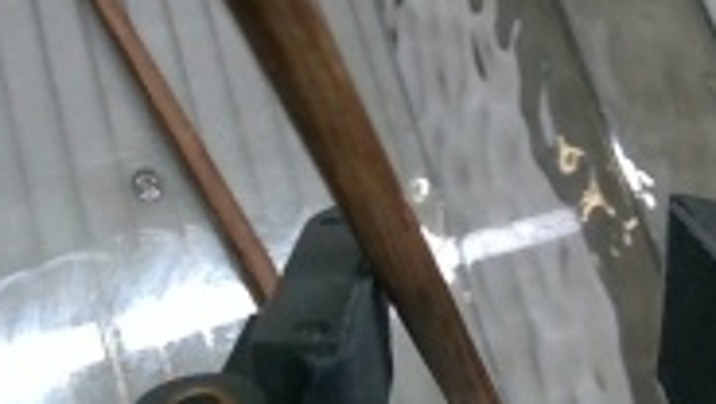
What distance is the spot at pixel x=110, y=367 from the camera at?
190 millimeters

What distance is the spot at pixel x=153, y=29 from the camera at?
220 millimeters

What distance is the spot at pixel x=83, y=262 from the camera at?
195 millimeters

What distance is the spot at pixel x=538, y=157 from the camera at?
183 millimeters

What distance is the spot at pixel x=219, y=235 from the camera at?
207 millimeters

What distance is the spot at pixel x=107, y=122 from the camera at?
208 millimeters

